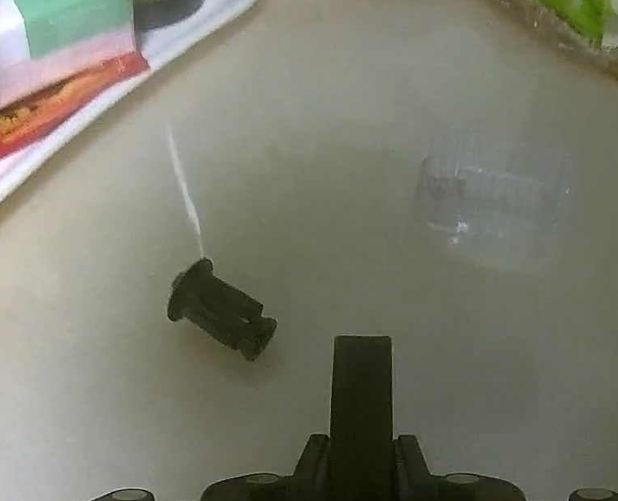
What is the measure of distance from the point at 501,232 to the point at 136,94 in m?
0.189

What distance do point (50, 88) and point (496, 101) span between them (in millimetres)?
226

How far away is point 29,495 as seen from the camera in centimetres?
17.7

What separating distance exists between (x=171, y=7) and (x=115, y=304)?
0.182 metres

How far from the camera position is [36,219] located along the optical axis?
245 mm

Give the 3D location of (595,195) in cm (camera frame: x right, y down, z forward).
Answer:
(13.3, -2.8, 26.0)

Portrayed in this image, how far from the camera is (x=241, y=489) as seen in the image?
0.317ft

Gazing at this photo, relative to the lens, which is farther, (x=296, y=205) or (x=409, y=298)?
(x=296, y=205)

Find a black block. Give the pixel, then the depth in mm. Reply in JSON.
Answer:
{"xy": [362, 421], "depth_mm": 130}

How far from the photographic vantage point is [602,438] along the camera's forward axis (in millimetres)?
192

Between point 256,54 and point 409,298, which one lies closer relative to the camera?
point 409,298

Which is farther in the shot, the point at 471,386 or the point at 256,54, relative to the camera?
the point at 256,54

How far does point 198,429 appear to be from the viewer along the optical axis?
194 mm

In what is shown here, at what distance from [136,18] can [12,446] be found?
231 millimetres

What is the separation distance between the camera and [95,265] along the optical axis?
0.232 metres

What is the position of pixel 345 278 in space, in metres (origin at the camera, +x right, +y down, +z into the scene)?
(0.014, 0.010, 0.230)

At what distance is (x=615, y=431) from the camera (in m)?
0.193

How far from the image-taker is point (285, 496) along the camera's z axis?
0.328 ft
